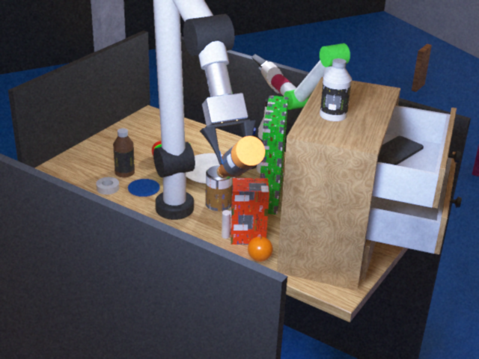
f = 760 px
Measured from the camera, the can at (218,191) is 2.05 m away.
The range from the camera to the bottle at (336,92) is 1.71 m.
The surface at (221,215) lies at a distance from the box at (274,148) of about 0.25 m.
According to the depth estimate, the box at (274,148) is 1.98 m from the camera.
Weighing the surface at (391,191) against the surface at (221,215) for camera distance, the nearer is the surface at (391,191).
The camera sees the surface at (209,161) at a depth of 2.30 m.
